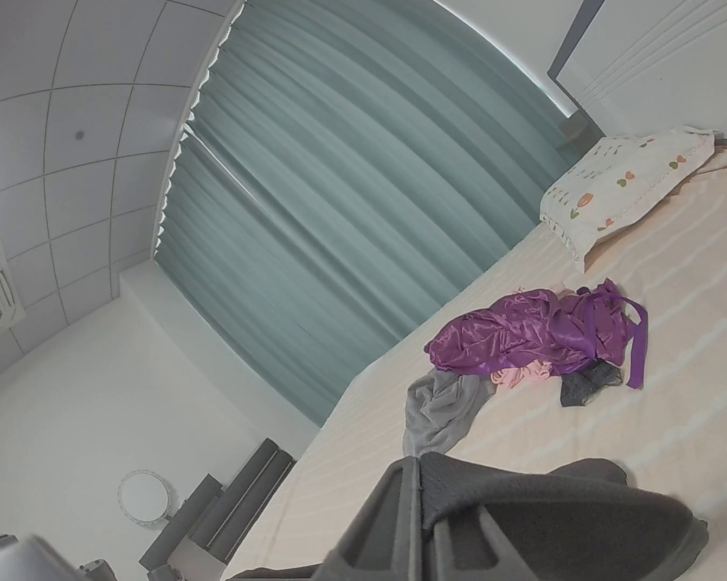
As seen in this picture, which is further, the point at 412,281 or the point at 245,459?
the point at 245,459

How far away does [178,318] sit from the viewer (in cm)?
278.3

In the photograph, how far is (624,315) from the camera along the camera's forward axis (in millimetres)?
299

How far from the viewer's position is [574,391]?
0.291 m

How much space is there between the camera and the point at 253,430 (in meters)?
2.596

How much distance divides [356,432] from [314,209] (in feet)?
4.672

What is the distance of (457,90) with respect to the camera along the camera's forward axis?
124.8 cm

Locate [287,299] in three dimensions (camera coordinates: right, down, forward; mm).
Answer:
(-619, 70, 2294)

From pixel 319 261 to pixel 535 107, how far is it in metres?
1.624

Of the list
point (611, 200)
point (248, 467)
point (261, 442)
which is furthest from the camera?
point (261, 442)

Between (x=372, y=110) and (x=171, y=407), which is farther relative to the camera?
(x=171, y=407)

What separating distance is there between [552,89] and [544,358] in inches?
52.76

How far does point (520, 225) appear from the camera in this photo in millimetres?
1359

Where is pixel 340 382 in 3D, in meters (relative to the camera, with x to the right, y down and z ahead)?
(-0.216, 0.805, 2.431)

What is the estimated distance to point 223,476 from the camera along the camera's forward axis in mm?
2317

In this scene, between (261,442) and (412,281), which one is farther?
(261,442)

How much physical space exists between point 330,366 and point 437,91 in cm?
214.8

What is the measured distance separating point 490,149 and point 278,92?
4.550 feet

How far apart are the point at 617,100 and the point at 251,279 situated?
8.343ft

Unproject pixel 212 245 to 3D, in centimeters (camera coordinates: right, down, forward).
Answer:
(-137.7, -42.2, 245.2)

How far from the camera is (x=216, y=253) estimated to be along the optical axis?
2.471 metres

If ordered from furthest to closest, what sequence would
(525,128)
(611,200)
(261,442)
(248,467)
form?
1. (261,442)
2. (248,467)
3. (525,128)
4. (611,200)

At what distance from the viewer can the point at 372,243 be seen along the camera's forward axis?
1.782 metres
